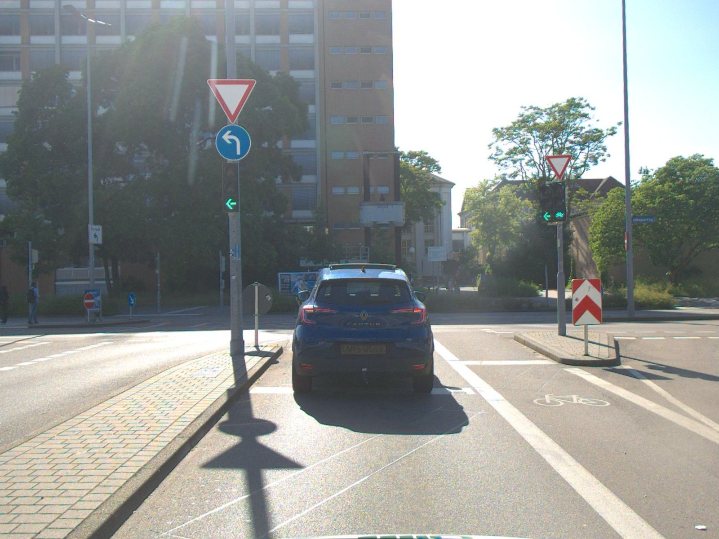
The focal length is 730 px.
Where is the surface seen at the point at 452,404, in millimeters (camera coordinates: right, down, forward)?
(1079, 1493, 8433)

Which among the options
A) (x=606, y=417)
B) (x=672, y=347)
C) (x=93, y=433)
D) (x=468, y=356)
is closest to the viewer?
(x=93, y=433)

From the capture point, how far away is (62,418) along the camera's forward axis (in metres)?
7.63

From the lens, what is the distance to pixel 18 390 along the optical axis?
9850mm

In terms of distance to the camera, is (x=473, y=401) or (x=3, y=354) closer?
(x=473, y=401)

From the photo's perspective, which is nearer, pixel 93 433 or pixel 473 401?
pixel 93 433

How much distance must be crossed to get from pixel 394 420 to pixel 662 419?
2.78m

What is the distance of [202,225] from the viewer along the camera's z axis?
51.4 metres

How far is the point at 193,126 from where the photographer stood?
198 ft

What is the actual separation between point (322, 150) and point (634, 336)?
6478cm

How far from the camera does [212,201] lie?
171 feet

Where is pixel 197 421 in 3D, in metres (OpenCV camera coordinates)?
(-1.53, 1.37, 6.93)

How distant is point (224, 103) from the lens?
12549 millimetres

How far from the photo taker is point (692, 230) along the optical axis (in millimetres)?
48313

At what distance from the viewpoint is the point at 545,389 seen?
9.37 meters

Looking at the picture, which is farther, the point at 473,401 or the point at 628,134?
the point at 628,134

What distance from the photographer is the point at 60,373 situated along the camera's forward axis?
1170 centimetres

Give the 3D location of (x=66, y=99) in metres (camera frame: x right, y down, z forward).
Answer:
(-19.60, -10.86, 48.93)

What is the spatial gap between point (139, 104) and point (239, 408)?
44501 millimetres

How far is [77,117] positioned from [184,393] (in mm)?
45425

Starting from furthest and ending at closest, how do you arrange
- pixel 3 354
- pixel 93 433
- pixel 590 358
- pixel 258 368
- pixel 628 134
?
pixel 628 134, pixel 3 354, pixel 590 358, pixel 258 368, pixel 93 433

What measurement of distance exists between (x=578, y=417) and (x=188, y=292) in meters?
49.9

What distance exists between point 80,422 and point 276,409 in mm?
2090
